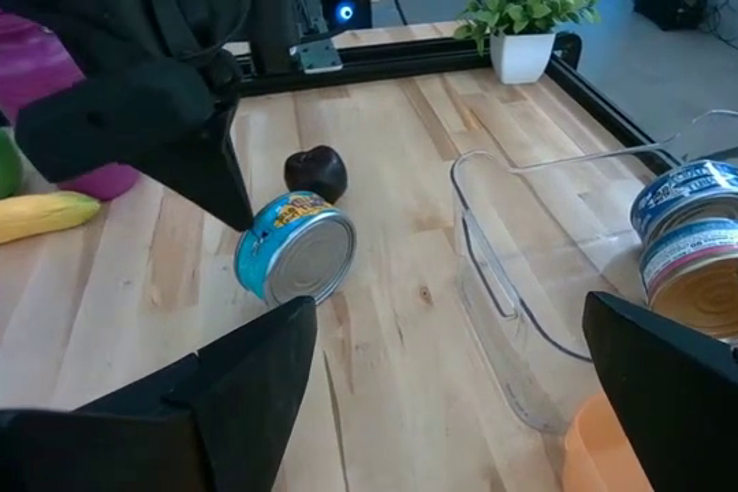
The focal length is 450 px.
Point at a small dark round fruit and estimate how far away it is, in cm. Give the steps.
Pixel: (316, 172)
Endpoints: (286, 161), (347, 180)
Apparent size = √((347 - 286)² + (180 - 161)²) = 64 px
Actual size ≈ 5.6 cm
Distance from the camera = focal length × actual size / apparent size = 450 × 5.6 / 64 = 39.4 cm
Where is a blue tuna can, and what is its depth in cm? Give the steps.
Pixel: (294, 252)
Endpoints: (263, 298), (330, 204)
Apparent size = √((330 - 263)² + (298 - 204)²) = 115 px
Actual size ≈ 7.5 cm
Distance from the camera = focal length × actual size / apparent size = 450 × 7.5 / 115 = 29.3 cm
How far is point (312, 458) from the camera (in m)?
0.262
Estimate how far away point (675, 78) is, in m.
2.523
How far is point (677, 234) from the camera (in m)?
0.294
